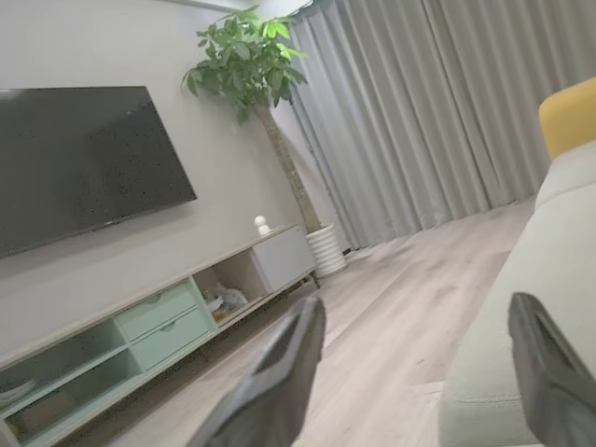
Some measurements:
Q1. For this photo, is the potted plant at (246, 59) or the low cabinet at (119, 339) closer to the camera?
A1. It looks like the low cabinet is nearer.

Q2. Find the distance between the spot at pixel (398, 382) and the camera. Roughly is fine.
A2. I'd say 1.4 m.

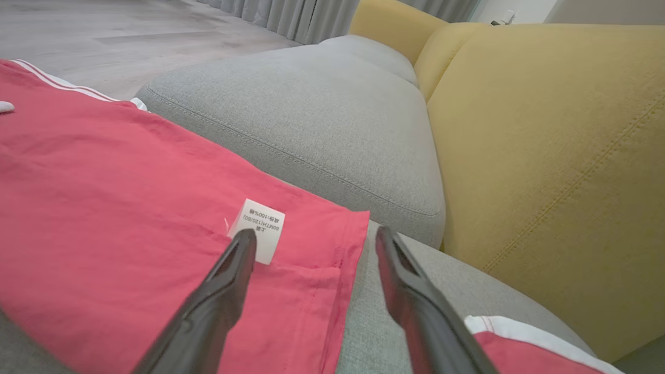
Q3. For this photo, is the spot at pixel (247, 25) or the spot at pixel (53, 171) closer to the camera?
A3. It looks like the spot at pixel (53, 171) is nearer.

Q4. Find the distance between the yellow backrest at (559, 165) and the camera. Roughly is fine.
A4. I'd say 0.4 m.

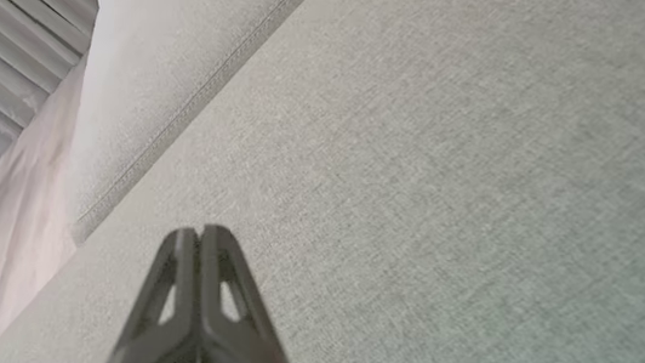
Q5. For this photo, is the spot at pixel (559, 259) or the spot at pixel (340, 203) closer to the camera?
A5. It looks like the spot at pixel (559, 259) is nearer.

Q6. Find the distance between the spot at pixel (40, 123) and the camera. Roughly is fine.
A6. I'd say 3.2 m.

